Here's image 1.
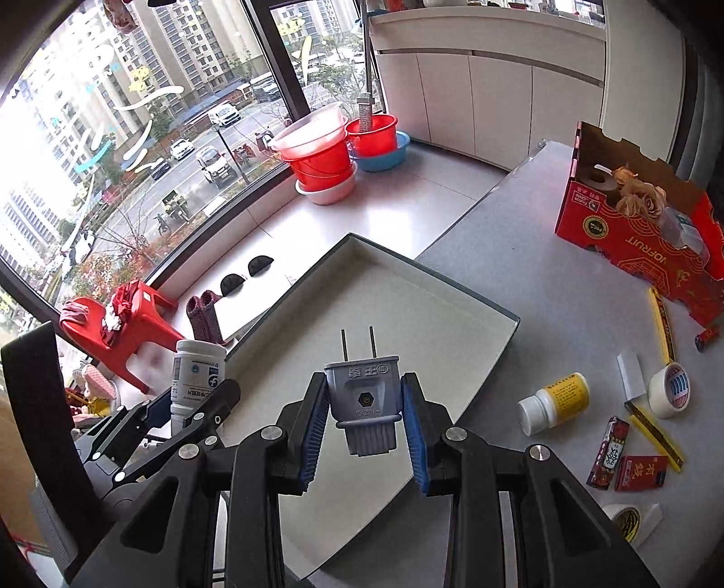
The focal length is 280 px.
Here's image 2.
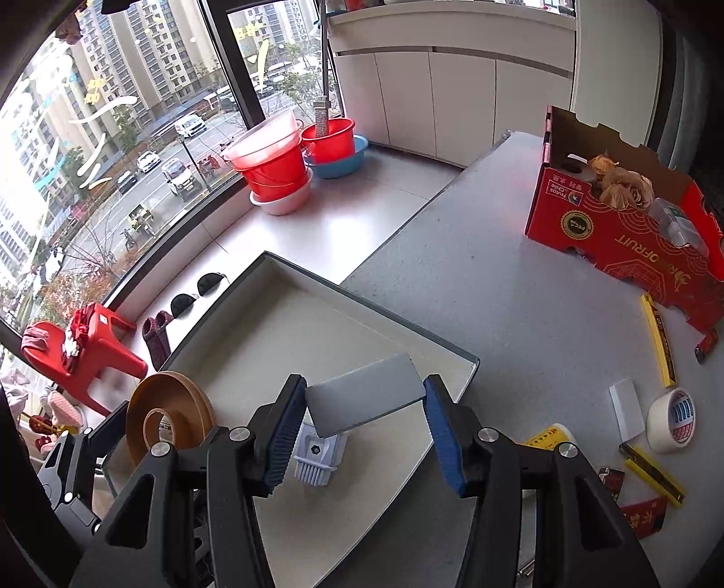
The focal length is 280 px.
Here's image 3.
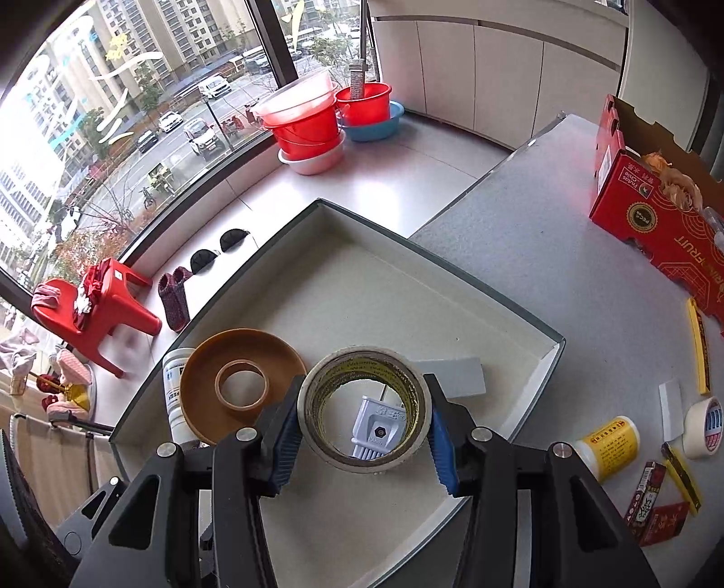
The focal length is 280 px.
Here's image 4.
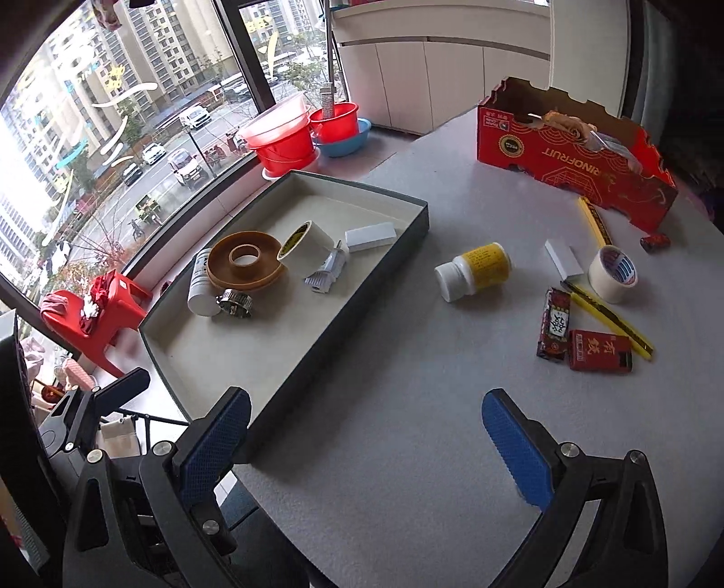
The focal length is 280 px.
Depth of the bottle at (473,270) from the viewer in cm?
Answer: 20.8 cm
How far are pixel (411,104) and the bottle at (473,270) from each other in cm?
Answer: 139.8 cm
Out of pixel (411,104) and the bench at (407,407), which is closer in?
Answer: the bench at (407,407)
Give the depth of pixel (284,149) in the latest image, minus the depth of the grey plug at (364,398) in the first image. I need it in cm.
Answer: 100.8 cm
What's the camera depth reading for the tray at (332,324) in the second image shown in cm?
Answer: 22.9 cm
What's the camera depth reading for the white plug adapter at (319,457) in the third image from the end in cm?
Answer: 15.5 cm
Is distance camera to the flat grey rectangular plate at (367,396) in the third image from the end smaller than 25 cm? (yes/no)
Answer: yes
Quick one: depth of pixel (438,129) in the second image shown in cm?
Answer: 104.0 cm
